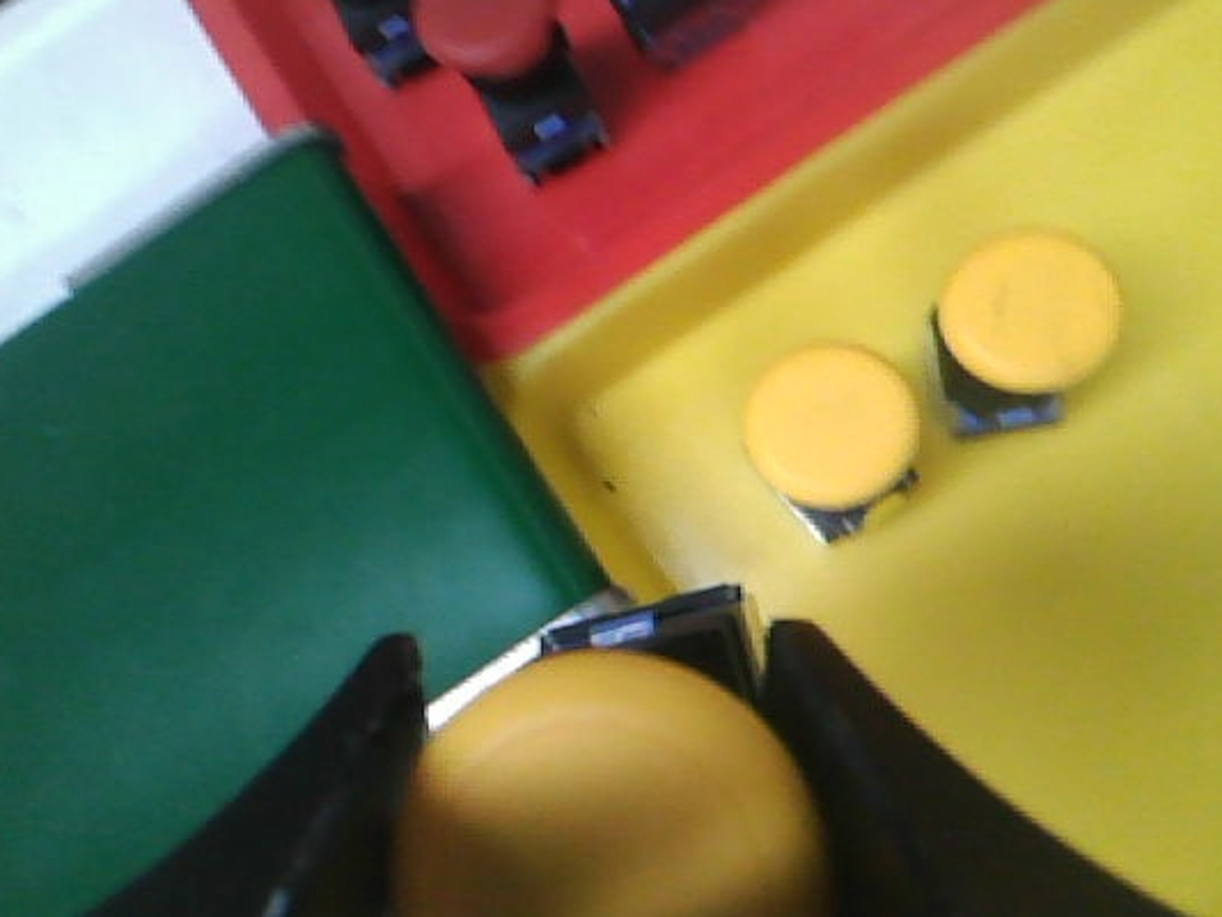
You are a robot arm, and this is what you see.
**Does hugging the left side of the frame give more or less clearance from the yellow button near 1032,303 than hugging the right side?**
more

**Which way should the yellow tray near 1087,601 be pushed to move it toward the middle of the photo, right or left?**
left

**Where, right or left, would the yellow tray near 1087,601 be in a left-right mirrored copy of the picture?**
left

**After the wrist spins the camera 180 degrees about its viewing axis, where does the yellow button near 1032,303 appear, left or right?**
left

